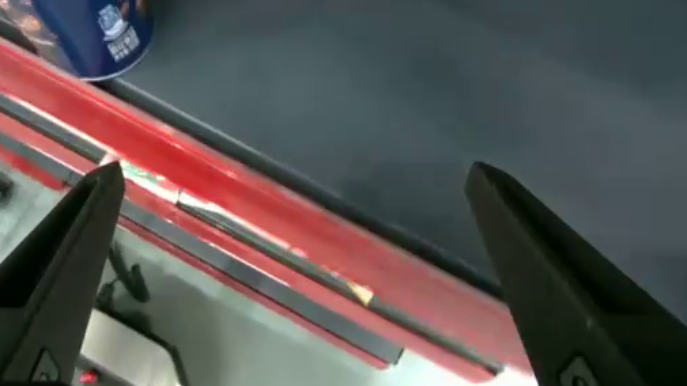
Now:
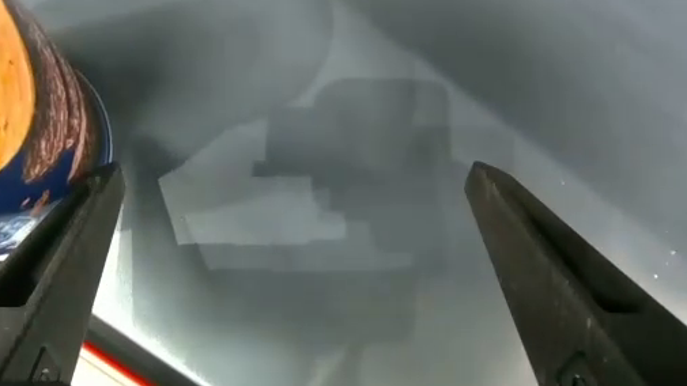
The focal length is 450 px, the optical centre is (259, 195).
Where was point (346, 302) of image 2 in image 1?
[298, 81]
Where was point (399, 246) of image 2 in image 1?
[330, 49]
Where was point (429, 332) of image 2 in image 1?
[355, 95]
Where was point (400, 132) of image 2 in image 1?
out of view
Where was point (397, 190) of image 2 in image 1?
[325, 18]
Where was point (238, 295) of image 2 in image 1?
[231, 81]
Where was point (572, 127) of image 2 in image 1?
out of view
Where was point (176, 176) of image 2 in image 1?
[188, 21]
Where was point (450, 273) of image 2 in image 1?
[366, 62]
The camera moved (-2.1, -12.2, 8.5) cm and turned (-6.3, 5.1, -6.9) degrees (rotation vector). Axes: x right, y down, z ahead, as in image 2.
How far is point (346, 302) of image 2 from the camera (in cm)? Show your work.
Same point in image 1: (298, 81)
Lens distortion: small
With the camera's turn undone = (298, 81) rotated by (6.3, -5.1, 6.9) degrees = (275, 31)
Shift in y = 31 - 302 = -271 px
Pixels from centre = 31 - 195 = -164 px
Depth = (focal length × move down - pixels from centre × move ahead) / shift = (450 × (-12.2) - (-164) × 8.5) / (-271) = (-5490 - (-1394)) / (-271) = -4096 / (-271) = 15.1 cm
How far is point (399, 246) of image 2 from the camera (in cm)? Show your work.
Same point in image 1: (330, 49)
Lens distortion: small
With the camera's turn undone = (330, 49) rotated by (6.3, -5.1, 6.9) degrees = (312, 2)
Shift in y = 2 - 246 = -244 px
Pixels from centre = 2 - 195 = -193 px
Depth = (focal length × move down - pixels from centre × move ahead) / shift = (450 × (-12.2) - (-193) × 8.5) / (-244) = (-5490 - (-1640.5)) / (-244) = -3849.5 / (-244) = 15.8 cm
